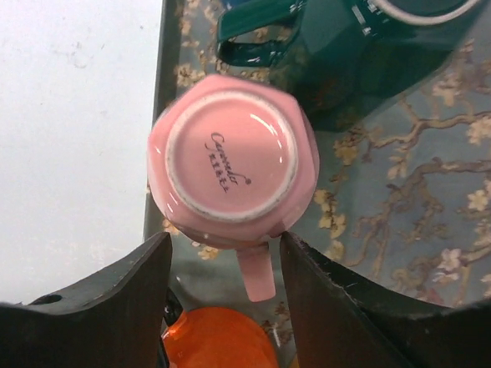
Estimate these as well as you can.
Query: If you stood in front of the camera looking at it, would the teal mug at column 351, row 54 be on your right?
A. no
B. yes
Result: A
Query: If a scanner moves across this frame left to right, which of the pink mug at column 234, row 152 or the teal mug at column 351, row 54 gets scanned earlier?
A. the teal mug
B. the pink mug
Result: B
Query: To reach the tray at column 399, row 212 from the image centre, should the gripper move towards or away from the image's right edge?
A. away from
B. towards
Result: B
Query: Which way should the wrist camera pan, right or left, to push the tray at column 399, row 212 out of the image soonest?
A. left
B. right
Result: A
